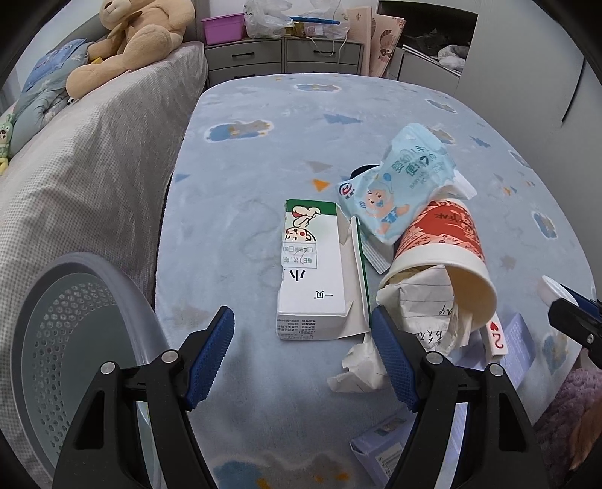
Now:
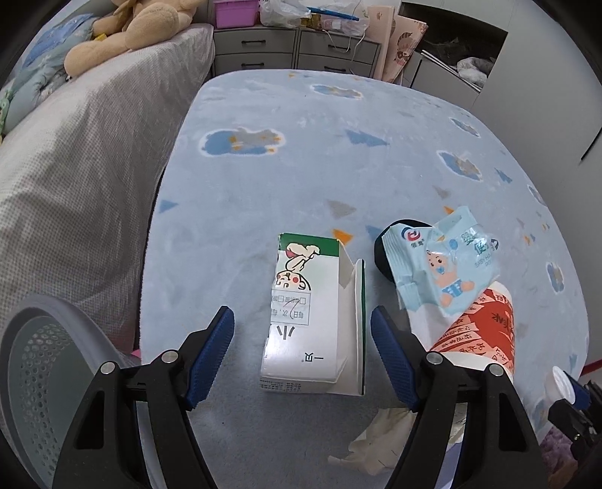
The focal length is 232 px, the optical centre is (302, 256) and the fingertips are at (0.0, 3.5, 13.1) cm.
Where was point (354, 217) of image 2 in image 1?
[330, 170]
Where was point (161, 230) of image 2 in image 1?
[177, 193]
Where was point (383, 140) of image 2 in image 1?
[357, 119]
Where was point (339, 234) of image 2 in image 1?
[318, 183]
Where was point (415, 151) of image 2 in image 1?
[386, 124]
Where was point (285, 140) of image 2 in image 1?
[273, 126]
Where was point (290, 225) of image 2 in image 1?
[277, 178]
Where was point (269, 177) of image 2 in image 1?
[261, 150]
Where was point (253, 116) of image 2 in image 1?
[246, 112]
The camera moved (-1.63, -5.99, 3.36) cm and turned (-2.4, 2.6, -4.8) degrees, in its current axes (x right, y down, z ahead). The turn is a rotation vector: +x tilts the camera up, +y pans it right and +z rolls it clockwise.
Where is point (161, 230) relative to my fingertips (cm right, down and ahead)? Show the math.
In image 1: (177, 193)
Lens distortion: too large to triangulate
Estimated depth ≈ 15.2 cm
Right of the camera ≈ -10.6 cm
Down from the camera ≈ -2.0 cm
Offset = (right, down, depth) − fingertips = (-10.6, -2.0, 15.2) − (0.0, 3.5, 13.1) = (-10.6, -5.5, 2.1) cm
Is that point where the fingertips would close? no
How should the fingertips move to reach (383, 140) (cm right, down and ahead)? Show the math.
In image 1: (357, 119)
Lens distortion: too large to triangulate
Estimated depth ≈ 24.3 cm
Right of the camera ≈ 9.8 cm
Down from the camera ≈ -14.0 cm
Offset = (right, down, depth) − fingertips = (9.8, -14.0, 24.3) − (0.0, 3.5, 13.1) = (9.8, -17.5, 11.2) cm
Is that point where the fingertips would close? no
